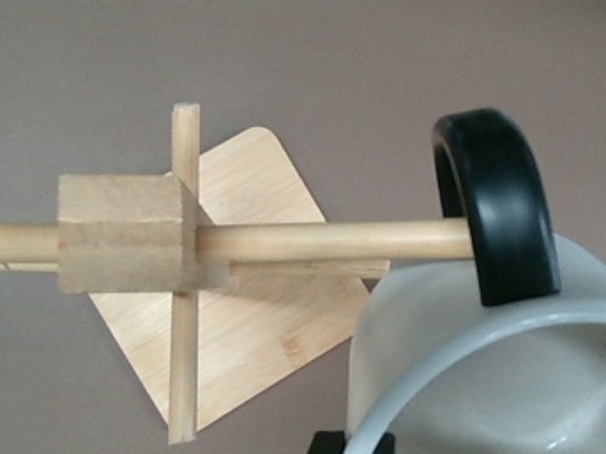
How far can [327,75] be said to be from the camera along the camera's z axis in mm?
500

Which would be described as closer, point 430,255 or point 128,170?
point 430,255

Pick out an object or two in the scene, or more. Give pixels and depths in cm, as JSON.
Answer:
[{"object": "black handle", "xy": [502, 204], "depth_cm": 12.6}]

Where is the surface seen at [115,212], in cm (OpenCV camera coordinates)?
(-4.0, -0.3, 15.5)

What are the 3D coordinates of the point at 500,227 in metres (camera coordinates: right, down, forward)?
(0.037, 0.000, 0.126)

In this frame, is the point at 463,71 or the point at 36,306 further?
the point at 463,71

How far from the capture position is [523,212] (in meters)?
0.126

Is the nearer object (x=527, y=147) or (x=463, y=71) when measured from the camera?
(x=527, y=147)

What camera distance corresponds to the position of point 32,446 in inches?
18.25

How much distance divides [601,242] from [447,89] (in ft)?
0.544

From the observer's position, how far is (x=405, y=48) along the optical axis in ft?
1.658

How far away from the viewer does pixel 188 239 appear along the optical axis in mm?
159

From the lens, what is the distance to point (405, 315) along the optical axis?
0.510 feet

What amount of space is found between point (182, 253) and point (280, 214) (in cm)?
32.5

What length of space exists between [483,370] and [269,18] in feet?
1.212

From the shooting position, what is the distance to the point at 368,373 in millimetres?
145

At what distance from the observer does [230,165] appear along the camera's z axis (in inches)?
18.93

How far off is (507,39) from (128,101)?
0.282 m
